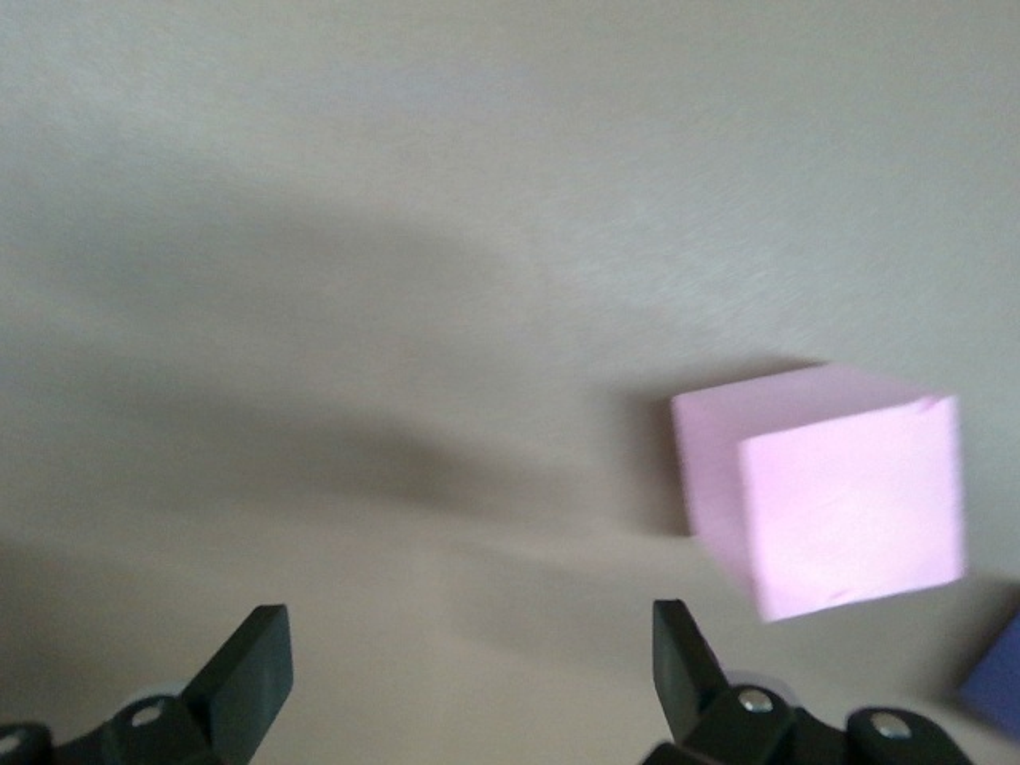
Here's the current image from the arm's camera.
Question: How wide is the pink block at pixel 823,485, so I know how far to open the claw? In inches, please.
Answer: The pink block at pixel 823,485: about 3.5 in.

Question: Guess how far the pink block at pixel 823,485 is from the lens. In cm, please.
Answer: About 18.0 cm.

